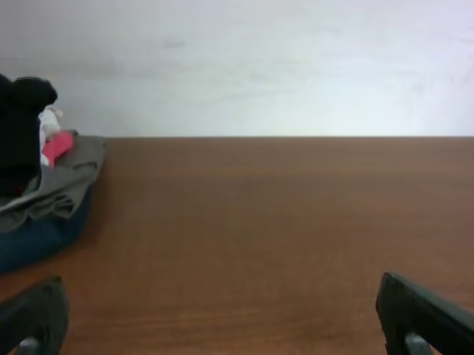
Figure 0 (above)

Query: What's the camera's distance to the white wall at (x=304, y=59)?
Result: 56.8 centimetres
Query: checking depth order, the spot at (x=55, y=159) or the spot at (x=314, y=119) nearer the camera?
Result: the spot at (x=55, y=159)
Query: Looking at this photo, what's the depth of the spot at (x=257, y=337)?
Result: 26.3 centimetres
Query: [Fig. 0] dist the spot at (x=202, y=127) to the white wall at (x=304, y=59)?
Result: 22.0 centimetres
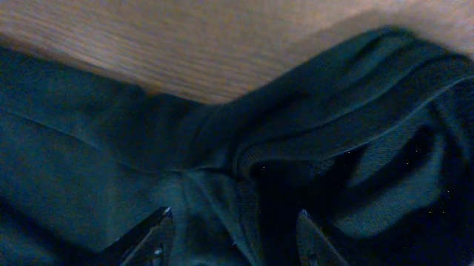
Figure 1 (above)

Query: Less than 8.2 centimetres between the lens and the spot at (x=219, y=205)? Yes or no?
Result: no
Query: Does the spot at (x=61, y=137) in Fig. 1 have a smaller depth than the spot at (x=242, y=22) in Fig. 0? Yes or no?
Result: yes
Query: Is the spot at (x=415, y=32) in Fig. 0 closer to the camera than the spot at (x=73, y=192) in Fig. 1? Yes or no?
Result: no
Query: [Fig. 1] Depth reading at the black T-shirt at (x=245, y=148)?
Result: 11.7 centimetres
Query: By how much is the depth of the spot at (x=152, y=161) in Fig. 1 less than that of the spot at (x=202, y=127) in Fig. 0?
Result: 47.9 centimetres
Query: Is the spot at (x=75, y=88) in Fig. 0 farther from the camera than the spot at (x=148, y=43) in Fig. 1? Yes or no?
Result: yes
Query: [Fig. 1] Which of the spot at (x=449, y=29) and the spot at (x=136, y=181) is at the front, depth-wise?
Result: the spot at (x=449, y=29)
